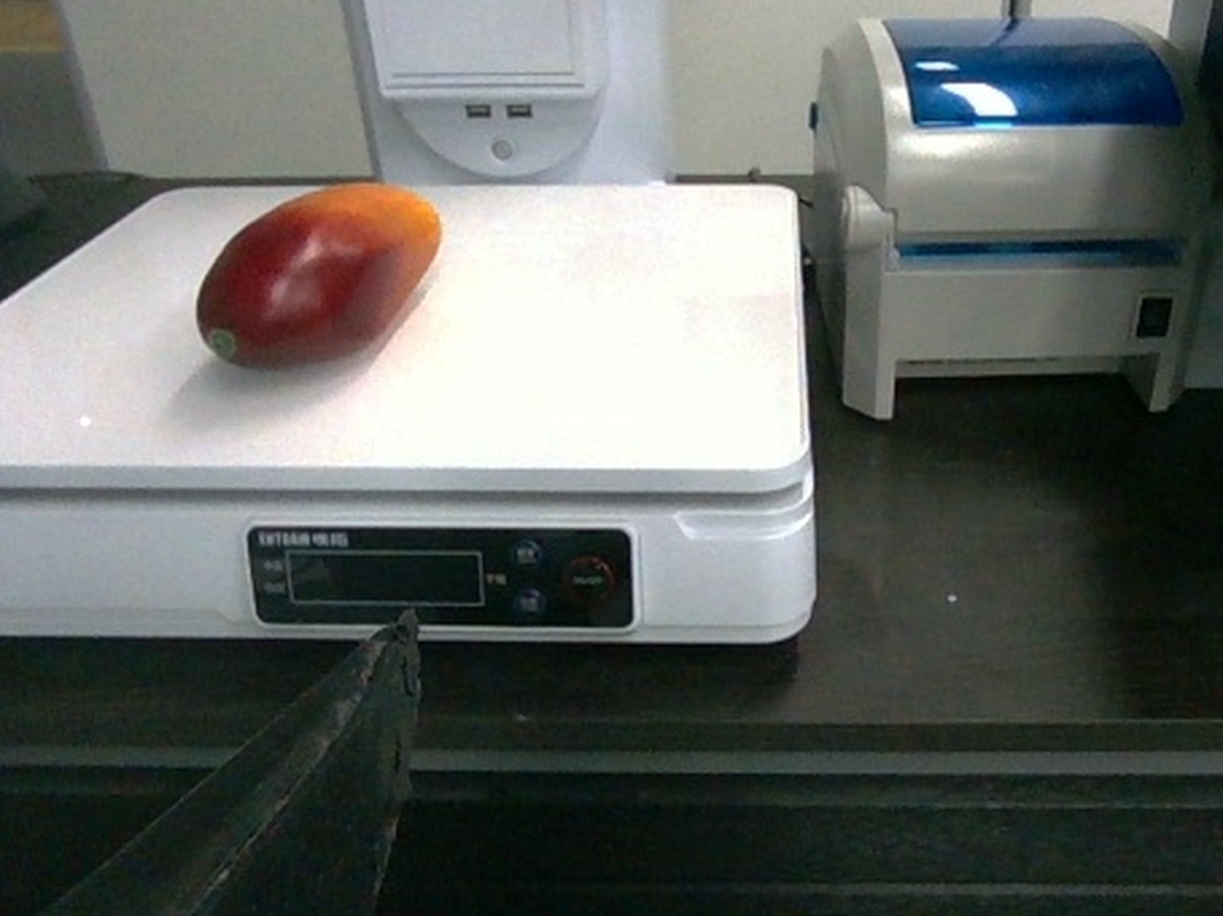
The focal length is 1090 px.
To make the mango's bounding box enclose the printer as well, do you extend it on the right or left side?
right
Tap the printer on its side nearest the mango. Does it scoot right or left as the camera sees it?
right
